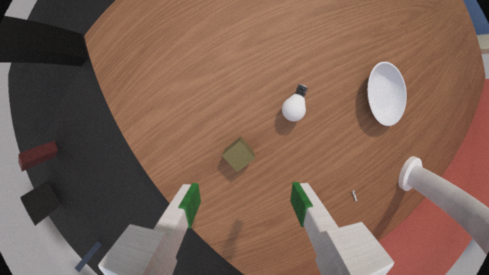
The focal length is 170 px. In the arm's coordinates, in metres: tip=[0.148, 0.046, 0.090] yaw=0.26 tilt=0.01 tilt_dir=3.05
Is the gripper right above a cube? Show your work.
Cube: pixel (238, 154)
Going straight down, the gripper lands at: (245, 153)
Error right in the image ~ -0.010 m
Error up in the image ~ -0.002 m
Image right, in the arm's axes = (cos(yaw), sin(yaw)) = (cos(0.26), sin(0.26)) = (0.966, 0.257)
Image up, in the arm's axes = (-sin(yaw), cos(yaw)) = (-0.257, 0.966)
Move = error right * image right + error up * image up = -0.010 * (0.966, 0.257) + (-0.002) * (-0.257, 0.966) = (-0.009, -0.005) m
New position = tip + move = (0.148, 0.046) + (-0.009, -0.005) = (0.139, 0.041) m
Length of the move = sqrt((-0.009)**2 + (-0.005)**2) = 0.010 m
Lined up (within 0.02 m)? 0.010 < 0.02, so yes
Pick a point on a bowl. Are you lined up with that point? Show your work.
Bowl: pixel (386, 93)
Going straight down, the gripper lands at: (245, 153)
Error right in the image ~ 0.278 m
Error up in the image ~ 0.101 m
Image right, in the arm's axes = (cos(yaw), sin(yaw)) = (cos(0.26), sin(0.26)) = (0.966, 0.257)
Image up, in the arm's axes = (-sin(yaw), cos(yaw)) = (-0.257, 0.966)
Move = error right * image right + error up * image up = 0.278 * (0.966, 0.257) + 0.101 * (-0.257, 0.966) = (0.243, 0.169) m
New position = tip + move = (0.148, 0.046) + (0.243, 0.169) = (0.391, 0.215) m
Length of the move = sqrt(0.243**2 + 0.169**2) = 0.296 m
Lined up (within 0.02 m)? 0.296 >= 0.02, so no
